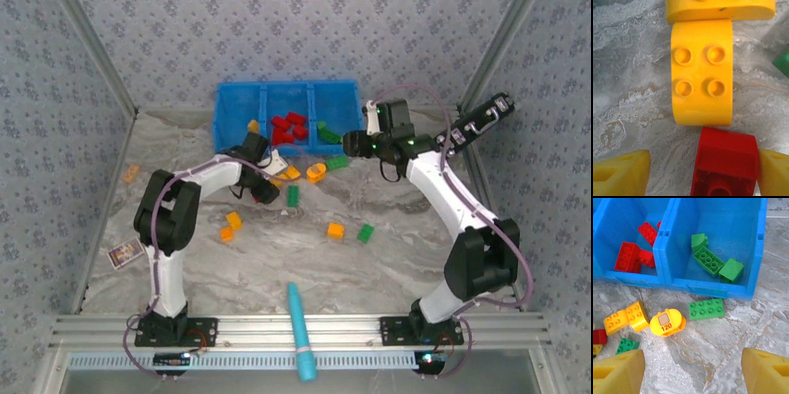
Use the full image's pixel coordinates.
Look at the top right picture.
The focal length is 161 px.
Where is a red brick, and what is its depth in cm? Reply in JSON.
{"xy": [725, 163], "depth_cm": 8.5}
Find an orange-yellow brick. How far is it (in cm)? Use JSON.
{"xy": [702, 73], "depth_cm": 8.1}
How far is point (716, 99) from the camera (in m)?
0.082
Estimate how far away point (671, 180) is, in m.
0.109
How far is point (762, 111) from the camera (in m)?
0.099
